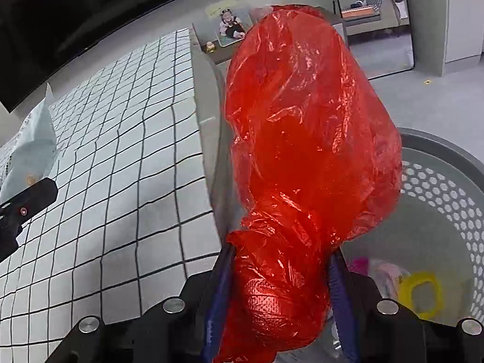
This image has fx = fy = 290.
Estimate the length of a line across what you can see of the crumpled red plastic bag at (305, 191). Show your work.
Real size ≈ 7.0 cm
Edge pixels: (236, 185), (397, 199)
Apparent size = √((397 - 236)² + (199 - 185)²) = 162 px
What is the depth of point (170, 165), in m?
0.286
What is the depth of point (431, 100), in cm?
129.5
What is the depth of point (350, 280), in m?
0.089
